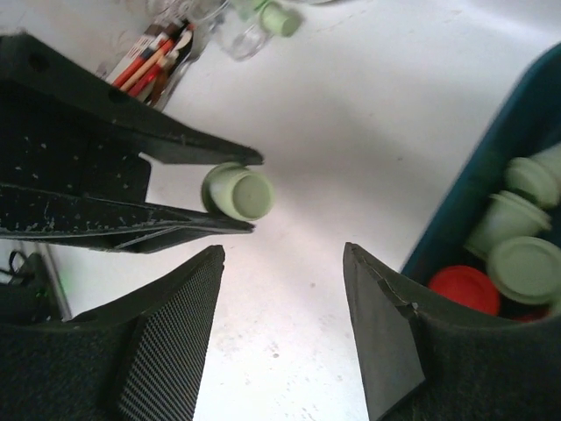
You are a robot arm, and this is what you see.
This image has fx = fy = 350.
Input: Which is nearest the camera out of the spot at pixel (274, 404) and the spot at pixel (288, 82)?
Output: The spot at pixel (274, 404).
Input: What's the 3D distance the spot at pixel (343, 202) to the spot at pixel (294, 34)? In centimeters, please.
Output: About 24.9 cm.
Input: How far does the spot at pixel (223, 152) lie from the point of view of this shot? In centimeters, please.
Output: About 19.6 cm.
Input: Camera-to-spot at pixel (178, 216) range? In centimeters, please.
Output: About 18.3 cm.
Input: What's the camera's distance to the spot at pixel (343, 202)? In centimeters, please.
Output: About 30.2 cm.
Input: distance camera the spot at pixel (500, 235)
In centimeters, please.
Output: About 20.4 cm.
